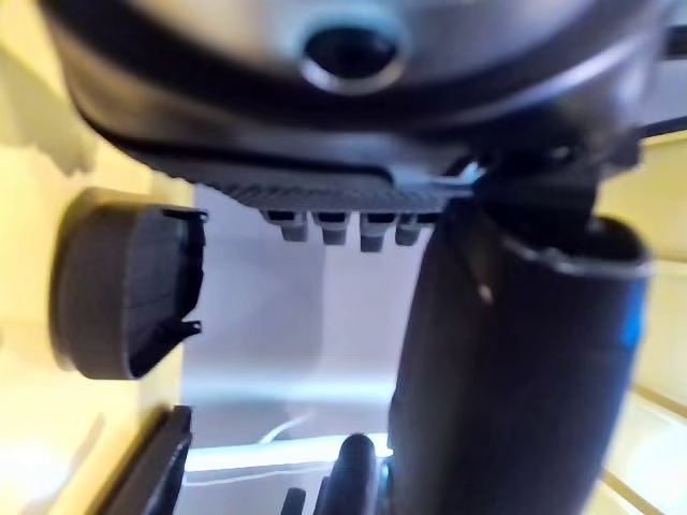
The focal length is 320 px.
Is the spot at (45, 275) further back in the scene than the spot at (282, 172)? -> yes
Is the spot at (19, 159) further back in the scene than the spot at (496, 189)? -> yes
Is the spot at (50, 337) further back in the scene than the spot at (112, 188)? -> no
